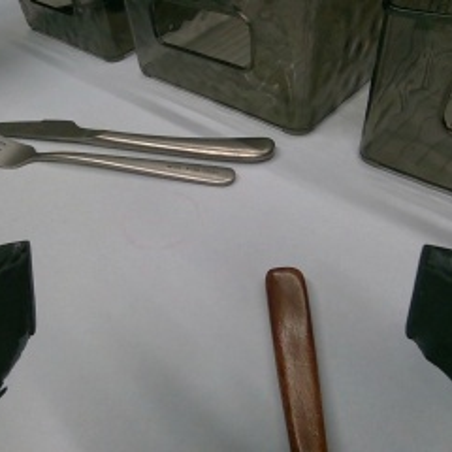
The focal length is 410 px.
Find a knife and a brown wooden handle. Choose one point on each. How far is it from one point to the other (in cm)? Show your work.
Knife: at (138, 142), depth ≈ 24.6 cm
Brown wooden handle: at (292, 349), depth ≈ 14.6 cm
Gap in the image plane ≈ 11.5 cm
Depth gap = 24.6 - 14.6 = 10.0 cm
Straight-line distance = √(gap in the image plane² + depth gap²) = √(11.5² + 10.0²) = 15.2 cm
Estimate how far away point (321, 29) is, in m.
0.19
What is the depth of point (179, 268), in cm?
18.4
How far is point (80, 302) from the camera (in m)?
0.18
